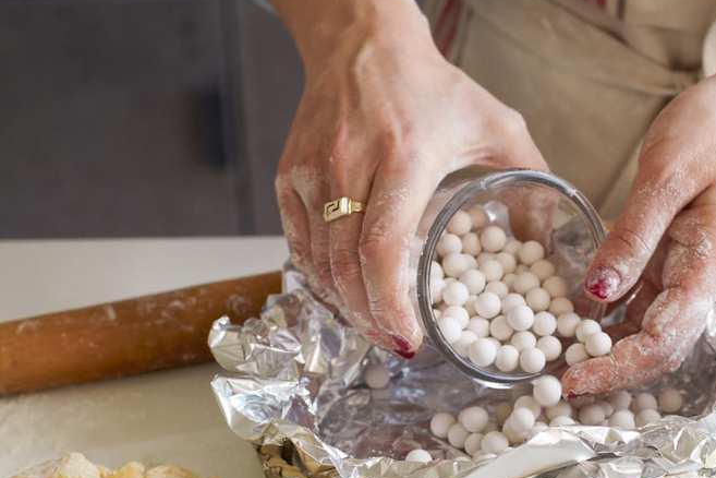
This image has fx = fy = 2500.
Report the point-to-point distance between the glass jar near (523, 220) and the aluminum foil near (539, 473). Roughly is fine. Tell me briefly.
~17 cm
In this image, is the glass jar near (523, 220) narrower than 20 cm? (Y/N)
Y
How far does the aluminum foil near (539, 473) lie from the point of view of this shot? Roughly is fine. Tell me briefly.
Estimated at 99 cm.
